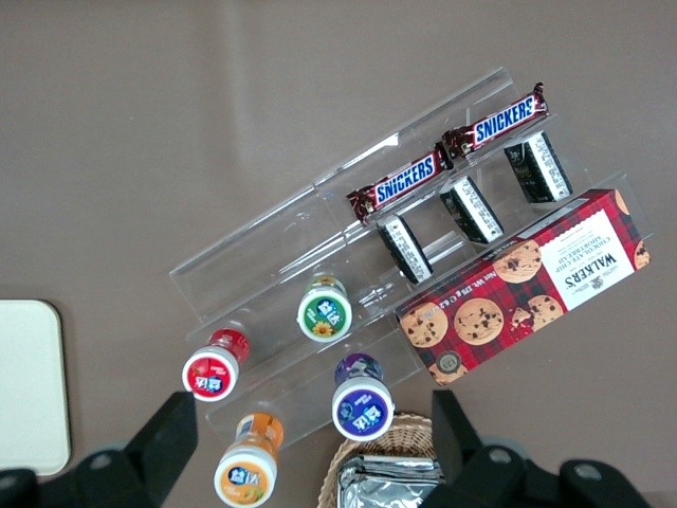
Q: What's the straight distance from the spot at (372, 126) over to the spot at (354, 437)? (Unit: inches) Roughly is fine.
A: 15 in
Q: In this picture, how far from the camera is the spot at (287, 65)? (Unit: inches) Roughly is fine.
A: 22 in
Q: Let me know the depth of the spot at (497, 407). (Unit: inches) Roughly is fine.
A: 24 in
